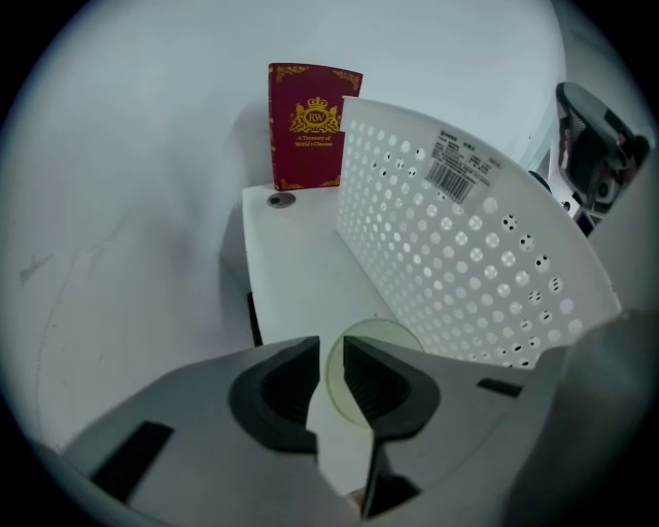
depth reading for point (473, 270) ... 88 millimetres
the basket located at (464, 257) depth from viewpoint ... 92 millimetres
point (326, 292) camera range ... 226 millimetres
point (352, 150) z distance from camera ... 162 millimetres
Distance (point (458, 251), the basket located at (464, 257)) ... 6 millimetres
